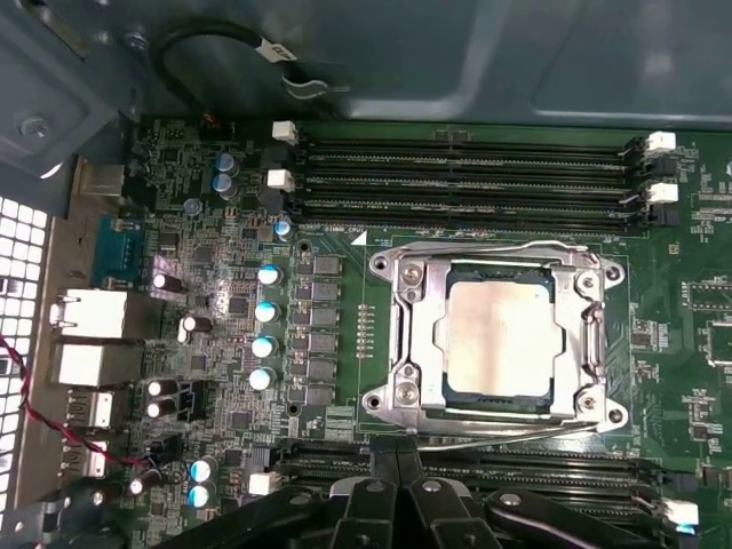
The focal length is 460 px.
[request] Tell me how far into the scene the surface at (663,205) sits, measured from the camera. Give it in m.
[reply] 0.172 m.
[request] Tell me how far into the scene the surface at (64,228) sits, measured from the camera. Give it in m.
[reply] 0.163 m.
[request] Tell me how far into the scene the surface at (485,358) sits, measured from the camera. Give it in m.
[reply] 0.173 m.
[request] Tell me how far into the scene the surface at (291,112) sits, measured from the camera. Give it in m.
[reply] 0.195 m.
